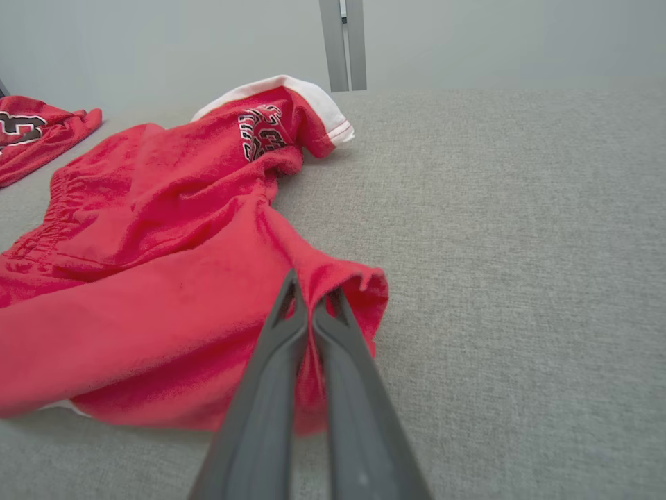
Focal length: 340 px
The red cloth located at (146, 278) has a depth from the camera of 0.15 m.
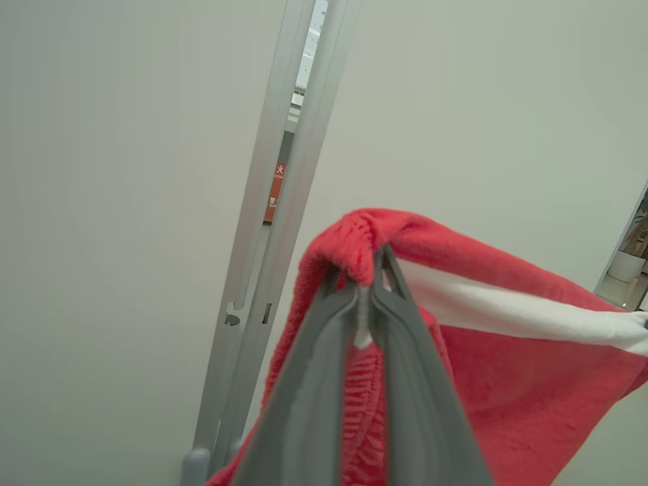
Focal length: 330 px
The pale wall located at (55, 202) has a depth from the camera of 0.35 m.
